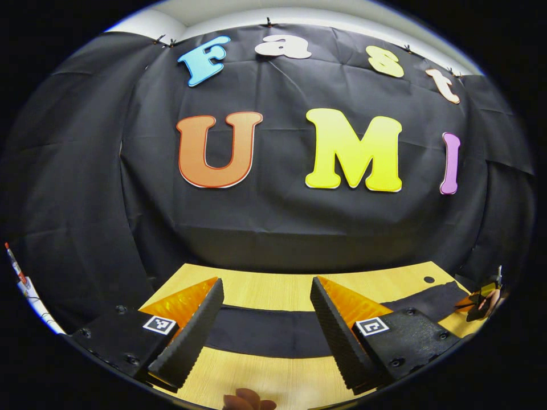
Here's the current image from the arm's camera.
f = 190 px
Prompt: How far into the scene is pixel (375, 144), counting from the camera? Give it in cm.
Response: ~51.6 cm.

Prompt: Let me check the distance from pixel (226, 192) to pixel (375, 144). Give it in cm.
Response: ~54.0 cm.

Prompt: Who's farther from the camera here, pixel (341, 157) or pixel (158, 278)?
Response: Pixel (158, 278).

